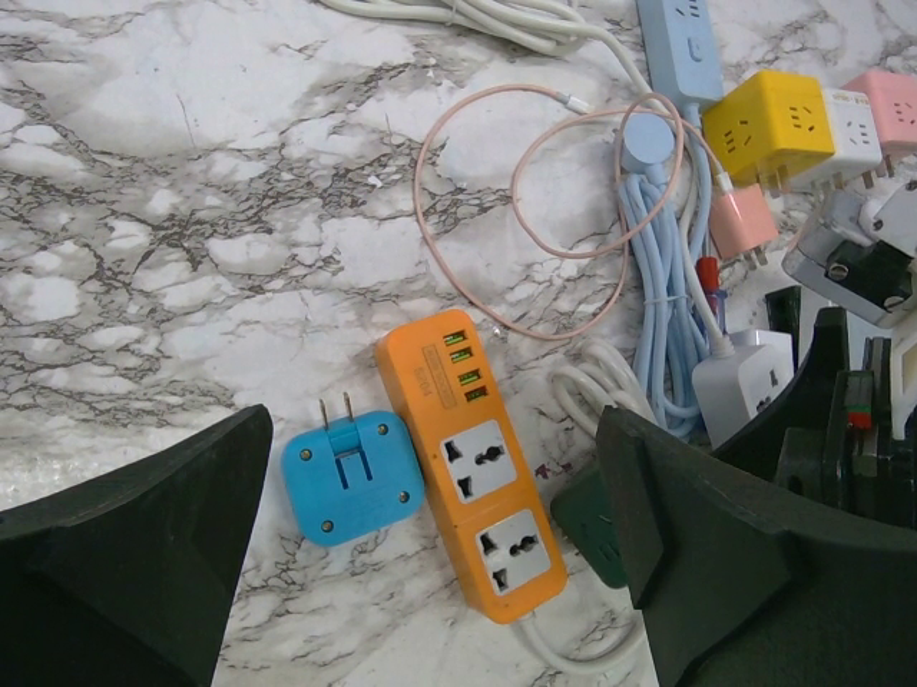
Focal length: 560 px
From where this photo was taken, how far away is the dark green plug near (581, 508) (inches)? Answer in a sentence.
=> Seen from the camera, the dark green plug near (581, 508) lies at a depth of 11.5 in.
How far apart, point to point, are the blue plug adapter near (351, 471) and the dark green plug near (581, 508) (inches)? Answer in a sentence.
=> A string stretched from the blue plug adapter near (351, 471) to the dark green plug near (581, 508) would measure 4.7 in.
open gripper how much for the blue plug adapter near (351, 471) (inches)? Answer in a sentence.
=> The width of the blue plug adapter near (351, 471) is 2.5 in.
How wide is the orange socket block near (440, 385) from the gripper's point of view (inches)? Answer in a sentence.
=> The estimated width of the orange socket block near (440, 385) is 2.0 in.
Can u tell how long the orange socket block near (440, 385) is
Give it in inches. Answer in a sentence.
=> The length of the orange socket block near (440, 385) is about 6.2 in.
